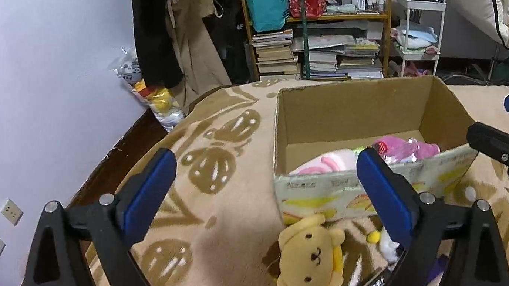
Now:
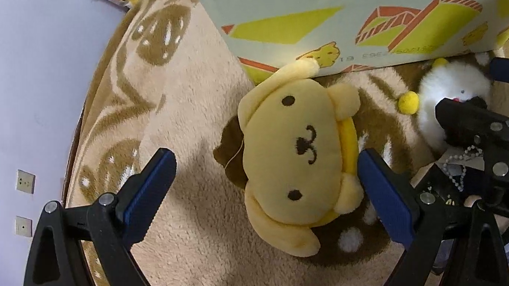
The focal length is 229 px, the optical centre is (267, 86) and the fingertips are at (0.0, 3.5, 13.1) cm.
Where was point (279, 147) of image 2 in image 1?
[301, 257]
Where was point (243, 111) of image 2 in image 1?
[283, 239]
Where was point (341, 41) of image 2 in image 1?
[338, 207]
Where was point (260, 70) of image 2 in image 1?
[293, 218]
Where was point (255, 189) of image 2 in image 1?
[285, 277]
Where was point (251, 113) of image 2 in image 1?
[287, 241]
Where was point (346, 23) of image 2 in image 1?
[343, 200]
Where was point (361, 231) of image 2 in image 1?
out of view
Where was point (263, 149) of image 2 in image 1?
[292, 258]
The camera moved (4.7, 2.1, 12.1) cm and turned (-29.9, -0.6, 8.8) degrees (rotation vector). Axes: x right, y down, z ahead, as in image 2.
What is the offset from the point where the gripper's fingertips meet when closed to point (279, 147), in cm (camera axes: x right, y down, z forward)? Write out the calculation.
In image 1: (301, 257)
Lens distortion: too large to triangulate
Depth ≈ 10.9 cm
Right of the camera = (x − centre x) × depth ÷ focal length = (279 − 267) × 10.9 ÷ 229 = 0.6 cm
Down from the camera = (y − centre y) × depth ÷ focal length = (147 − 86) × 10.9 ÷ 229 = 2.9 cm
From the fingertips = (right, down, depth) − fingertips = (0.6, 2.9, 10.9) − (0.0, 3.5, 13.1) = (0.6, -0.6, -2.2) cm
Between the fingers? maybe
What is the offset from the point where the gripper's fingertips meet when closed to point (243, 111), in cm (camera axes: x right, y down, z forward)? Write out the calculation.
In image 1: (283, 239)
Lens distortion: too large to triangulate
Depth ≈ 12.7 cm
Right of the camera = (x − centre x) × depth ÷ focal length = (243 − 267) × 12.7 ÷ 229 = -1.3 cm
Down from the camera = (y − centre y) × depth ÷ focal length = (111 − 86) × 12.7 ÷ 229 = 1.4 cm
From the fingertips = (right, down, depth) − fingertips = (-1.3, 1.4, 12.7) − (0.0, 3.5, 13.1) = (-1.3, -2.1, -0.4) cm
Between the fingers? no
